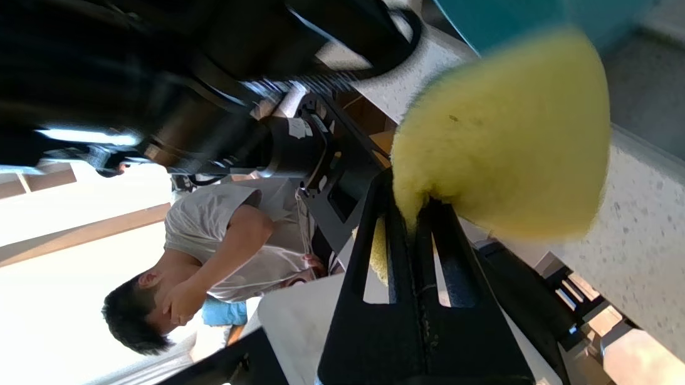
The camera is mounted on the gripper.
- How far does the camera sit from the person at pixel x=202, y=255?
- 121.8 centimetres.
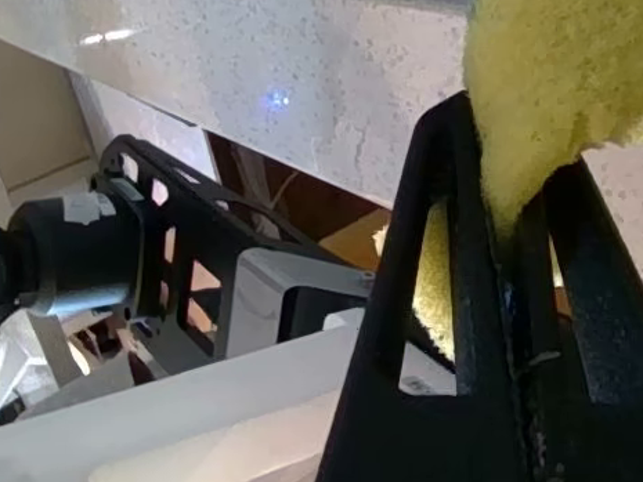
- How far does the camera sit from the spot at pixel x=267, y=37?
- 41.8 centimetres.
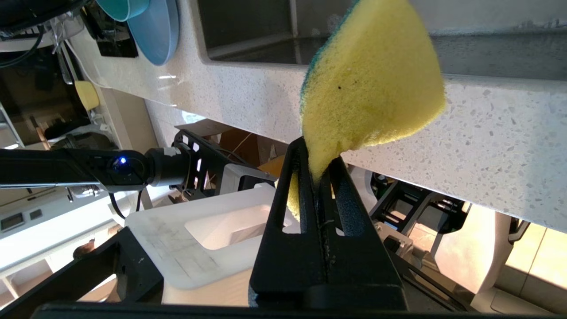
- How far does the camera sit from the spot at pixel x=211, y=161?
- 61.7 centimetres.
